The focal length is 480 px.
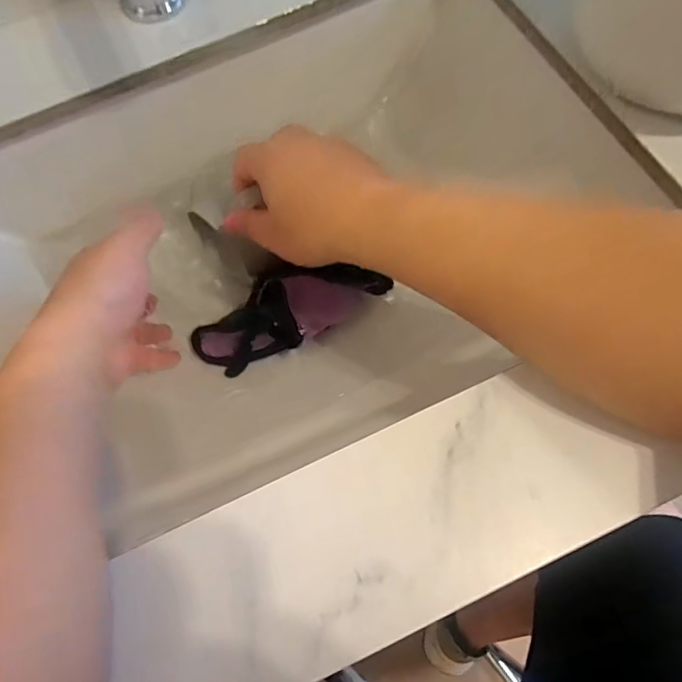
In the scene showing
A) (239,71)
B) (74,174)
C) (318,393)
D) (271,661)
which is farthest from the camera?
(239,71)

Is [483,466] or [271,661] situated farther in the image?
[483,466]

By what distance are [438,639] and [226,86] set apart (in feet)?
2.908

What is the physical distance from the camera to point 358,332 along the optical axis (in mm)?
388

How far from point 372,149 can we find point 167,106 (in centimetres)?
19.2

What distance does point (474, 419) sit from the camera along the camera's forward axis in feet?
0.828

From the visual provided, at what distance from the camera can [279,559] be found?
0.218 meters

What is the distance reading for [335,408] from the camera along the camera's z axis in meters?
0.351

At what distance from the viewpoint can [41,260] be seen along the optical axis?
38.5 centimetres

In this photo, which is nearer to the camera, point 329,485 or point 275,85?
point 329,485

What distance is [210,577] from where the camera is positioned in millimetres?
212

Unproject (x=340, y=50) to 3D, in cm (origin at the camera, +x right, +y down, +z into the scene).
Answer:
(-0.4, -24.6, 45.9)

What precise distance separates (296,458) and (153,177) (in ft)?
0.975

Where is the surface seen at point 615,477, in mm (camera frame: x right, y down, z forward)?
(133, 69, 242)

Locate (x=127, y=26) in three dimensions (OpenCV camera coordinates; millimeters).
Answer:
(-157, -224, 371)

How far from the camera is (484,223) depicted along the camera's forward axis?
24.5 cm

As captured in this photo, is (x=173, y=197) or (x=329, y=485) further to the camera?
(x=173, y=197)

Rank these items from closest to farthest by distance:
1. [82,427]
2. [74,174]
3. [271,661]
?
[271,661], [82,427], [74,174]

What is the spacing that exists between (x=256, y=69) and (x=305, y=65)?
0.142 ft

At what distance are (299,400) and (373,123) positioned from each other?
0.932 ft

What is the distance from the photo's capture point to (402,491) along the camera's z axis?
23.4cm

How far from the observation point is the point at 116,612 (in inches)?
7.93

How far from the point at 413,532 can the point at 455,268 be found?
134mm
